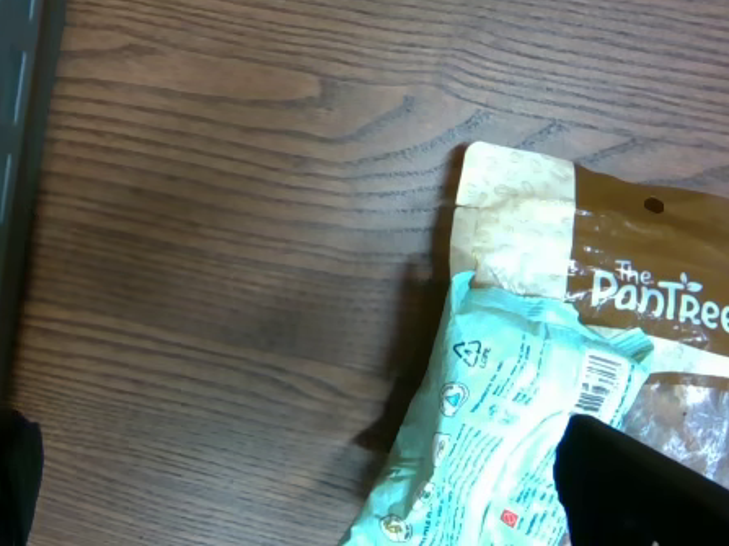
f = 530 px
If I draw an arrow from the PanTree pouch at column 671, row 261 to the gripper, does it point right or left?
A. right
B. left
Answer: B
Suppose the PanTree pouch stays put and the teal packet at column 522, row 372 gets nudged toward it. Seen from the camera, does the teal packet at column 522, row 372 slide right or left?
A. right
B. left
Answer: A
